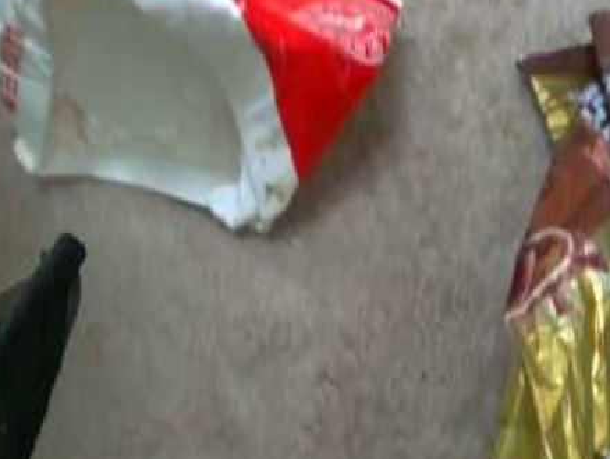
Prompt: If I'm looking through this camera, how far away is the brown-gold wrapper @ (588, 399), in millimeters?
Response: around 185 millimeters

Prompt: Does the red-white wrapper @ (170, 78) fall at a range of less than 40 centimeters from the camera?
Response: yes

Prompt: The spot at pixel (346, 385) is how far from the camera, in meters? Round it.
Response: around 0.22 meters

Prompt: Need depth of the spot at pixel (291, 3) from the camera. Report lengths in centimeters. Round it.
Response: around 21 centimeters

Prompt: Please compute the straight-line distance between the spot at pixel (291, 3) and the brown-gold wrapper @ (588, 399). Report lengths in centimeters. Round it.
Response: around 12 centimeters

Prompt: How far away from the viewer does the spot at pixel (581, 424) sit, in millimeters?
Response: around 182 millimeters

